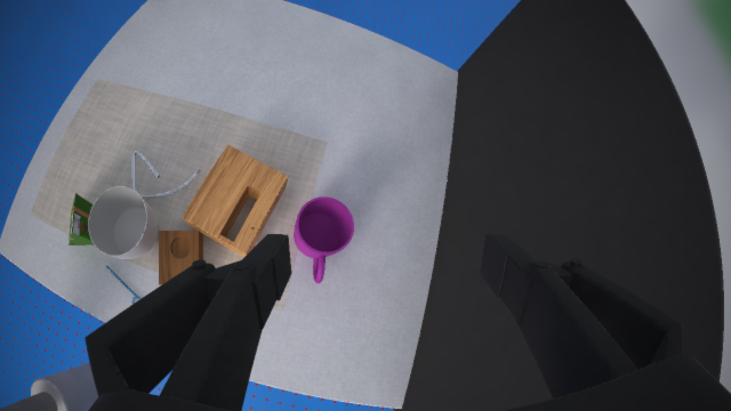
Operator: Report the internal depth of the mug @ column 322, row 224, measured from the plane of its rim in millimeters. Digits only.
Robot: 67
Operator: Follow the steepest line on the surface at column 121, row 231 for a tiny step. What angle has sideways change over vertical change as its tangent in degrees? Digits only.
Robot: 90
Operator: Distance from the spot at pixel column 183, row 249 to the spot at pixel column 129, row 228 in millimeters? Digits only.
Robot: 110
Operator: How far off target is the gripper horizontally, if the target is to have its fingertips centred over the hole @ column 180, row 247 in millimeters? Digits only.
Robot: 182
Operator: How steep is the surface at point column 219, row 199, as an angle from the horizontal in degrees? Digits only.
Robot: 0
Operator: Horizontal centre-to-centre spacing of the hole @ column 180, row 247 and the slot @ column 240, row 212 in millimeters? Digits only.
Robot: 104
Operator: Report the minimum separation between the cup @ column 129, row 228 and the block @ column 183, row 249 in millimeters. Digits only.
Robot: 7
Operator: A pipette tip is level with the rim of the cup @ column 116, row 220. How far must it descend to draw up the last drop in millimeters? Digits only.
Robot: 73
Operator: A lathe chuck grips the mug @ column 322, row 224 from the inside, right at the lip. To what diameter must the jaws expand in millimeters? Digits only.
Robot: 75
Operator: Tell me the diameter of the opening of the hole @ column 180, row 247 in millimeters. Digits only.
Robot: 32
